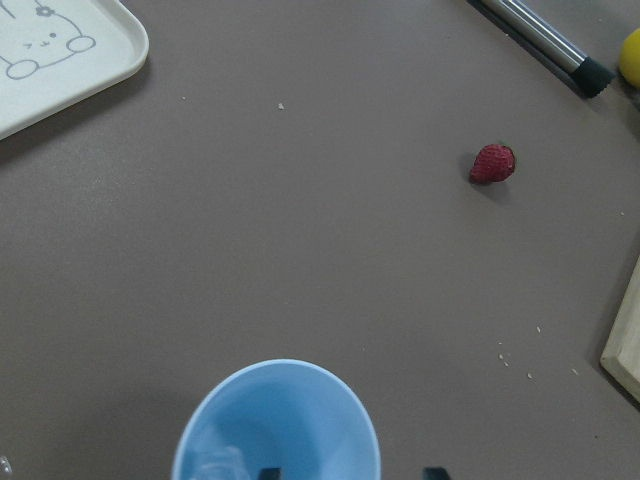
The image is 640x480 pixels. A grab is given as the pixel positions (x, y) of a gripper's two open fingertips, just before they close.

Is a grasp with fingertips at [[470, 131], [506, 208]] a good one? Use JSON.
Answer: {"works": true}

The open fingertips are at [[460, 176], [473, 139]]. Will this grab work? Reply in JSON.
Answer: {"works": false, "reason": "slips"}

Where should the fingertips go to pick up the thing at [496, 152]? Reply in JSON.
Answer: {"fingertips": [[465, 145], [508, 193]]}

